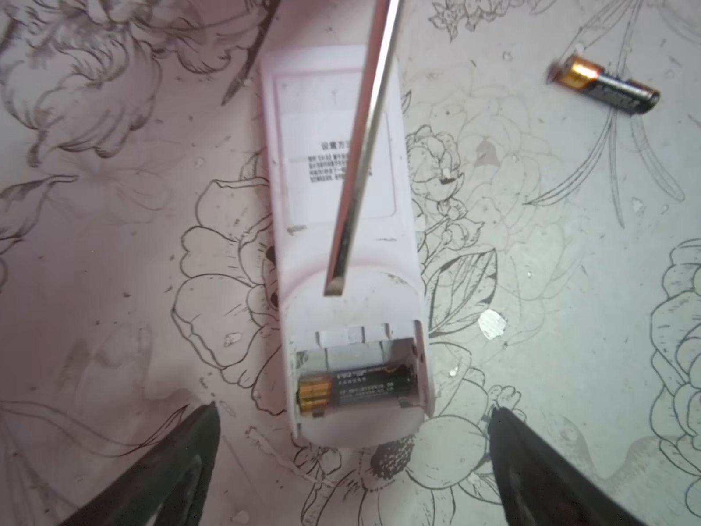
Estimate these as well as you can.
The depth of the table at pixel (630, 319) is 14 centimeters.
The camera is separated from the white remote at pixel (307, 191) by 11 centimeters.
The estimated depth of the loose battery at pixel (605, 87) from the camera is 13 centimeters.
